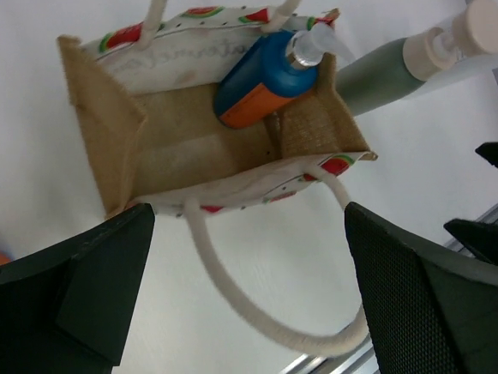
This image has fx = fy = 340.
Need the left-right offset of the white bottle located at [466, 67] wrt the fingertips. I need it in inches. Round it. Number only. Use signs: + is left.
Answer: -10
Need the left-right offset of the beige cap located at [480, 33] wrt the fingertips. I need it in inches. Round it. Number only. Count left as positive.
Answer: -7
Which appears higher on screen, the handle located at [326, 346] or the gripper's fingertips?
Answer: the gripper's fingertips
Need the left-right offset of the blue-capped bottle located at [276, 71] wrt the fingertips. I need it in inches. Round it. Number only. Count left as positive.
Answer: -1
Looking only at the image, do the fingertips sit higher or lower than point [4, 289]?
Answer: higher
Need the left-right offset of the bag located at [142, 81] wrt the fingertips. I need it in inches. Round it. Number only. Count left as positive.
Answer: 4
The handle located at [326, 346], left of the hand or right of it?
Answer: right
